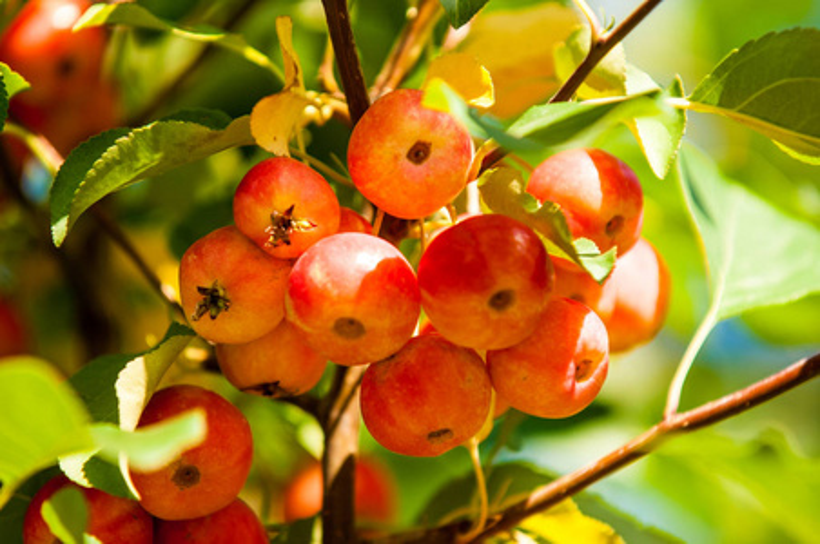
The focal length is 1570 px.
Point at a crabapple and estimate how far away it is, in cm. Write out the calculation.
Location: (198, 463)
Edges: (180, 517), (213, 392)
Size in pixels = √((213 − 180)² + (517 − 392)²) = 129 px
Real size ≈ 3.1 cm
Distance from the camera = focal length × real size / size in pixels = 1570 × 3.1 / 129 = 37.7 cm
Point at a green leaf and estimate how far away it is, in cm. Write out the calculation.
Location: (136, 160)
Edges: (51, 198), (247, 116)
Size in pixels = √((247 − 51)² + (198 − 116)²) = 212 px
Real size ≈ 5.0 cm
Distance from the camera = focal length × real size / size in pixels = 1570 × 5.0 / 212 = 37.0 cm
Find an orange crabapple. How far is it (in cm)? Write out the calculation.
Location: (485, 281)
Edges: (450, 340), (521, 223)
Size in pixels = √((521 − 450)² + (340 − 223)²) = 137 px
Real size ≈ 3.1 cm
Distance from the camera = focal length × real size / size in pixels = 1570 × 3.1 / 137 = 35.5 cm
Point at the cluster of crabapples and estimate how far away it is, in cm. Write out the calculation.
Location: (452, 289)
Edges: (180, 278), (666, 292)
Size in pixels = √((666 − 180)² + (292 − 278)²) = 486 px
Real size ≈ 11.4 cm
Distance from the camera = focal length × real size / size in pixels = 1570 × 11.4 / 486 = 36.8 cm
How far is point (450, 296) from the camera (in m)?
0.357
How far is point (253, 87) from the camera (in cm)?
50.8
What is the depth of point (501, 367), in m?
0.379
